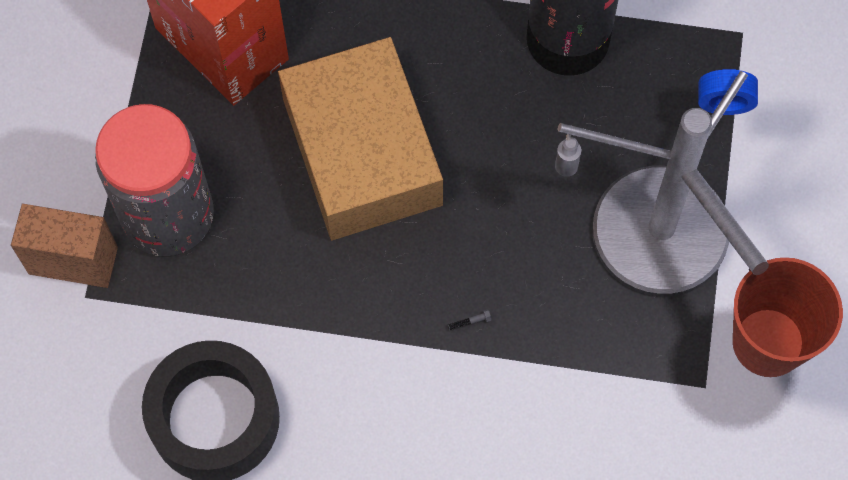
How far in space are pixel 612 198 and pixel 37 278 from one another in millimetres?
506

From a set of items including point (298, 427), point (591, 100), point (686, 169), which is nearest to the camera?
point (686, 169)

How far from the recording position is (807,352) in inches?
58.20

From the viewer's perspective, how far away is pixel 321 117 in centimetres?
161.2

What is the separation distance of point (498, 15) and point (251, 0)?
0.877ft

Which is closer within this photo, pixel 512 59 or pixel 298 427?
pixel 298 427

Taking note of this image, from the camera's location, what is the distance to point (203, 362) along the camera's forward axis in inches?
61.42

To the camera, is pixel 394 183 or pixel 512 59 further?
pixel 512 59

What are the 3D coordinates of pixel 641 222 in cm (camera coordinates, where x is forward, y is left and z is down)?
(163.0, -18.9, -1.5)

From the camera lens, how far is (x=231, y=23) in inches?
61.22

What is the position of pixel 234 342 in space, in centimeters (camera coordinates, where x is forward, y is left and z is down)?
(161.0, 16.3, 8.8)

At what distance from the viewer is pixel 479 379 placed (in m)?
1.598

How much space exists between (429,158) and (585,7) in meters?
0.183

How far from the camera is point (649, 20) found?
1713mm

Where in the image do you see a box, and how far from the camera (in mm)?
[361,138], 1606 mm

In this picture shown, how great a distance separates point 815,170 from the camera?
1.662m

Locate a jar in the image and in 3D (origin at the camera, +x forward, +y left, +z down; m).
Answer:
[154,179], at (1.495, 0.215, -0.048)

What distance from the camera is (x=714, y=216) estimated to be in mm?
1452

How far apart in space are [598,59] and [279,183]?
30.7cm
